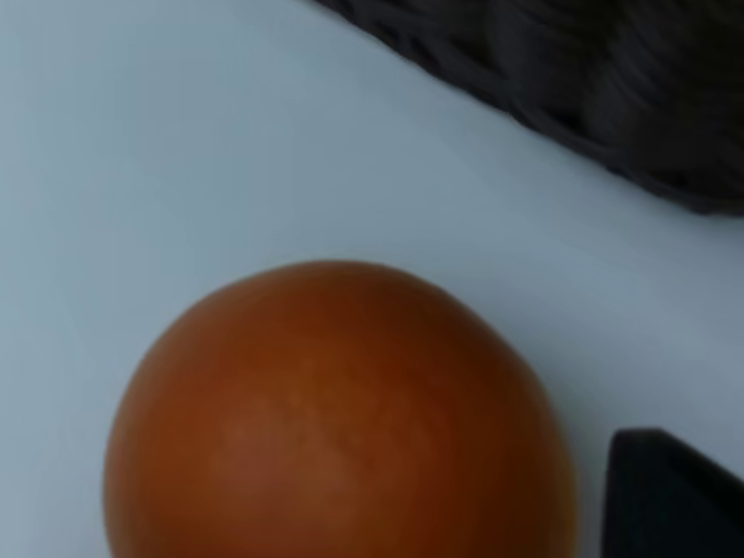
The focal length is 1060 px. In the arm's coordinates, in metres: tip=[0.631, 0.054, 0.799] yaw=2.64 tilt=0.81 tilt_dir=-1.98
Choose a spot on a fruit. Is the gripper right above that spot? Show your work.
Fruit: at (337, 449)
Spot straight below the gripper: (242, 502)
Offset right in the picture ≈ 0.012 m
Offset up in the picture ≈ 0.005 m
Picture right, in the arm's axes = (cos(yaw), sin(yaw)) = (cos(2.64), sin(2.64)) = (-0.877, 0.481)
Picture up, in the arm's axes = (-sin(yaw), cos(yaw)) = (-0.481, -0.877)
Move = offset right × picture right + offset up × picture up = 0.012 × (-0.877, 0.481) + 0.005 × (-0.481, -0.877) = (-0.013, 0.001) m
Target = tip + move = (0.631, 0.054) + (-0.013, 0.001) = (0.618, 0.055) m
Length of the move = √((-0.013)² + 0.001²) = 0.013 m
Lined up (within 0.02 m)? 0.013 < 0.02, so yes
